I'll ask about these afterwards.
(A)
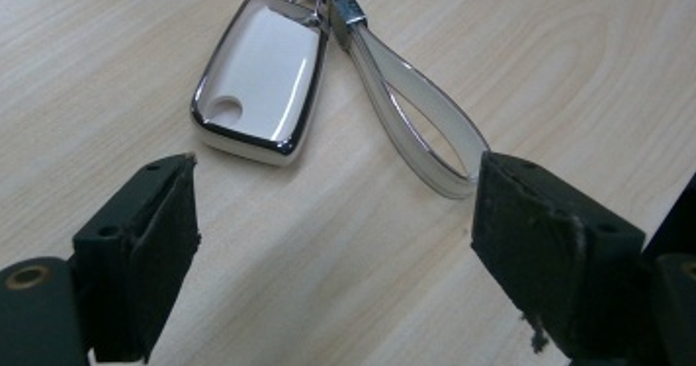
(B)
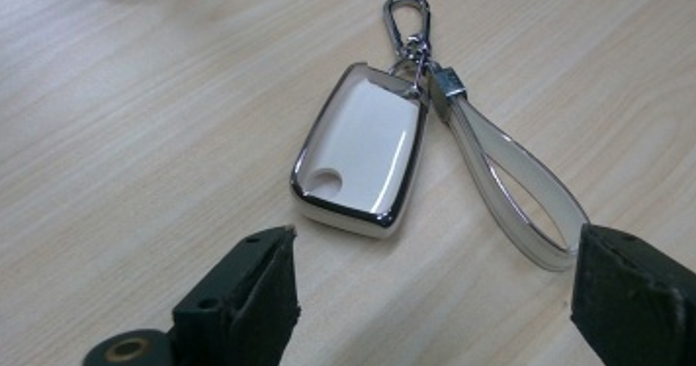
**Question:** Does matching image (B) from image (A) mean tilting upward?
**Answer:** yes

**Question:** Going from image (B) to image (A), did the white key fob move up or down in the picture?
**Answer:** up

